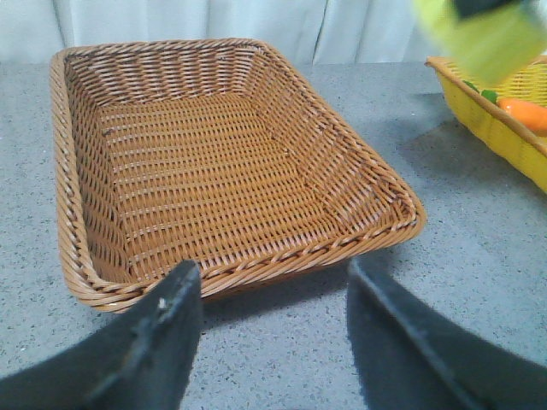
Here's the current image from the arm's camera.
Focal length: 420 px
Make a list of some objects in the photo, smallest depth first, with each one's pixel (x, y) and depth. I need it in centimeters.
brown wicker basket: [219, 155], 42.0 cm
yellow basket: [504, 135], 45.0 cm
orange carrot: [533, 116], 50.8 cm

